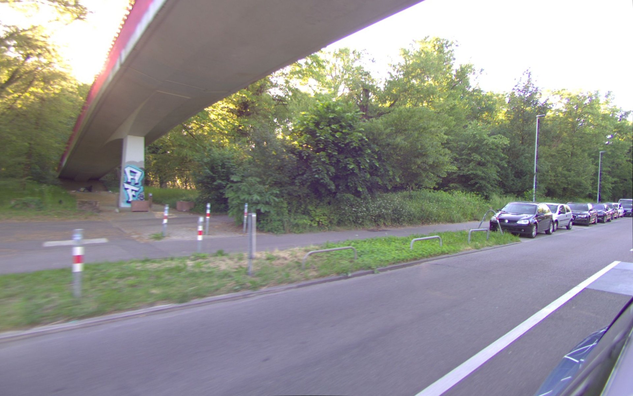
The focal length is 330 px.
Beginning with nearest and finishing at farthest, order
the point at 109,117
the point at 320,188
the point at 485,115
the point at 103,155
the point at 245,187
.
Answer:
the point at 245,187 < the point at 320,188 < the point at 109,117 < the point at 103,155 < the point at 485,115

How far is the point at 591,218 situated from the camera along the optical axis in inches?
835

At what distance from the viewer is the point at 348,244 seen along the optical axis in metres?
9.10

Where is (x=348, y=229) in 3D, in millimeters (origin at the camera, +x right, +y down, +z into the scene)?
(1415, 1331, 12738)

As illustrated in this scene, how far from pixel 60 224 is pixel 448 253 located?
1181 centimetres

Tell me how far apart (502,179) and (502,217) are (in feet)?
51.2

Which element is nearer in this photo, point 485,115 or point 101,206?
point 101,206

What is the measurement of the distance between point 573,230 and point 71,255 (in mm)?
21257

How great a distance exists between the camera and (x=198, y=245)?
8.42 metres

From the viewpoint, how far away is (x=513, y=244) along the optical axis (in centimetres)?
1139

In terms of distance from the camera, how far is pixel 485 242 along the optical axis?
10780 mm

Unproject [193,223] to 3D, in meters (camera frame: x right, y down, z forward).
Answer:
(-4.43, 1.06, 12.19)

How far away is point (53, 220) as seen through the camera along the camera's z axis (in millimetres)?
11285

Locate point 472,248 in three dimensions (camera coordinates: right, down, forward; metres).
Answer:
(4.85, 1.58, 9.89)

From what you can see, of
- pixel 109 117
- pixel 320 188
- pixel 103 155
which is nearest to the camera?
pixel 320 188

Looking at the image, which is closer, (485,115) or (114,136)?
(114,136)

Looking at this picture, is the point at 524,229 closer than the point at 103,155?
Yes

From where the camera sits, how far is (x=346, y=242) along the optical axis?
8.90 m

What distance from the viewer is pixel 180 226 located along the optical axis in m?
11.5

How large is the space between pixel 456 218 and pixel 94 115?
20347 millimetres

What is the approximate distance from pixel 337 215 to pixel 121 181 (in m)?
12.5

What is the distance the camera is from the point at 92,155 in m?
25.4

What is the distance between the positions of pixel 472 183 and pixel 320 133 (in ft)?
61.3
